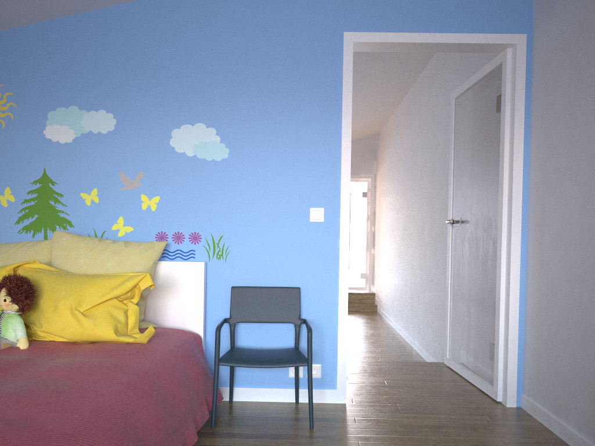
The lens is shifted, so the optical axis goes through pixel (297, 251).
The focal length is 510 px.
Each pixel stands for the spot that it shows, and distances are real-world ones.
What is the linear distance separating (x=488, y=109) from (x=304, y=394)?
2098 mm

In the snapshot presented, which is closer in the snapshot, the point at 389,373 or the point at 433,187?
the point at 389,373

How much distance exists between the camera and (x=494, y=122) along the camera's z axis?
3155 mm

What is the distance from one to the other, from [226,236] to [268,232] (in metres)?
0.25

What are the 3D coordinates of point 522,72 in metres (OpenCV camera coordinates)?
(1.27, -1.01, 2.91)

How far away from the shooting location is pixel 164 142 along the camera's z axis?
297 centimetres

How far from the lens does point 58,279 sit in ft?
7.73

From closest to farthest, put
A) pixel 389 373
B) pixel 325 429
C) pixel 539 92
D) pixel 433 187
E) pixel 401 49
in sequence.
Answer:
pixel 325 429 < pixel 539 92 < pixel 401 49 < pixel 389 373 < pixel 433 187

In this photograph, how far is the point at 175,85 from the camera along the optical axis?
2957 millimetres

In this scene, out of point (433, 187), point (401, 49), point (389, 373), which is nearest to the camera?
point (401, 49)

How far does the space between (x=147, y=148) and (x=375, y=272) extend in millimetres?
6814

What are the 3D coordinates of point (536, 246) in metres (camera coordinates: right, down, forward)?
(1.31, -0.03, 2.83)

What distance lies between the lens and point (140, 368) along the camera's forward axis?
6.61 feet

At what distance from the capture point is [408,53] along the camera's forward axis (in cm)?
496

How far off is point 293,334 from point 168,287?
2.50 ft

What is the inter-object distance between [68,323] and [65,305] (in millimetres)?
83

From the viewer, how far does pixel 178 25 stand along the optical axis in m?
2.95

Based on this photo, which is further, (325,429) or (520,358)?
(520,358)

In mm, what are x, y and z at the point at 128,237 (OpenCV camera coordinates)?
(-978, -78, 2982)

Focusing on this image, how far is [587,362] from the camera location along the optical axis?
2297 millimetres

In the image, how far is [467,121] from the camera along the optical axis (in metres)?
3.60

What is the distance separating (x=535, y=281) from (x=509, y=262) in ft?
0.61
